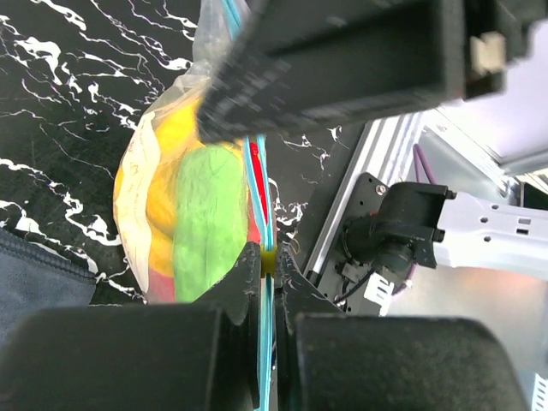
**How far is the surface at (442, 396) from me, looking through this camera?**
That's 29 millimeters.

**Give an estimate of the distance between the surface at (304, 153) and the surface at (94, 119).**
I'd say 259 millimeters.

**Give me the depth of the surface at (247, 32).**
Somewhere near 98 millimeters.

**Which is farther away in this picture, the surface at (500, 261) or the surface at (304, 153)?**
That would be the surface at (304, 153).

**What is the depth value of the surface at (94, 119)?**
About 360 millimeters.

